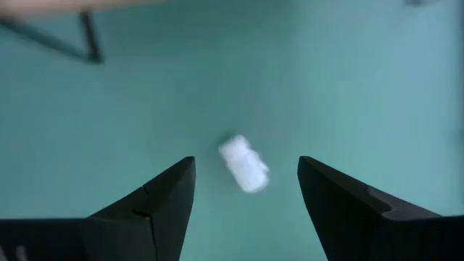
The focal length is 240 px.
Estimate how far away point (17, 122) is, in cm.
24.3
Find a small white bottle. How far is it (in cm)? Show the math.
Pixel: (243, 163)
Edge pixels: (232, 172), (259, 156)
Size in the image = √((259 − 232)² + (172 − 156)²) = 31 px
Physical size ≈ 3.9 cm
Distance = focal length × physical size / size in the image = 240 × 3.9 / 31 = 30.2 cm
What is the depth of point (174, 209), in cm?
7.5
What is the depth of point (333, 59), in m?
0.306
